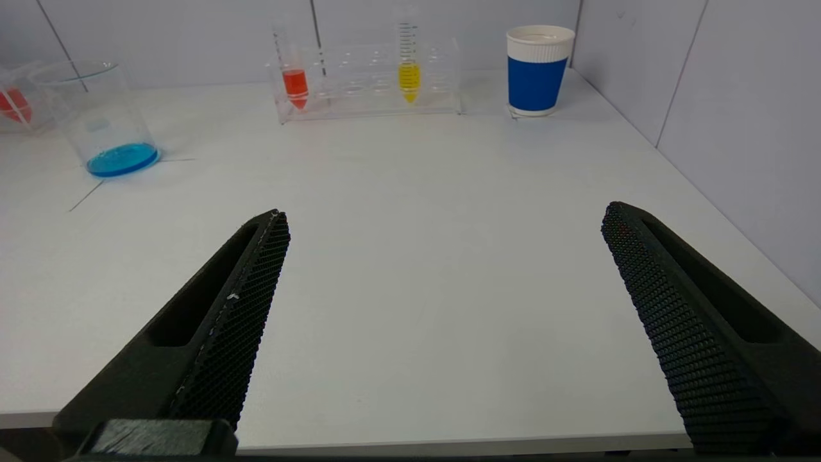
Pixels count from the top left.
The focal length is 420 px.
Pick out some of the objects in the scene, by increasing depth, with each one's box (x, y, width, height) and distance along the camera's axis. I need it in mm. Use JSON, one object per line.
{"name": "clear plastic beaker", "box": [30, 61, 130, 116], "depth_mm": 404}
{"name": "blue and white cup", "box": [507, 25, 68, 92], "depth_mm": 465}
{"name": "test tube", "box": [394, 4, 27, 100], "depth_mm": 517}
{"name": "test tube", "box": [273, 24, 36, 86], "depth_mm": 526}
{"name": "clear test tube rack", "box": [266, 39, 196, 85], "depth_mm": 557}

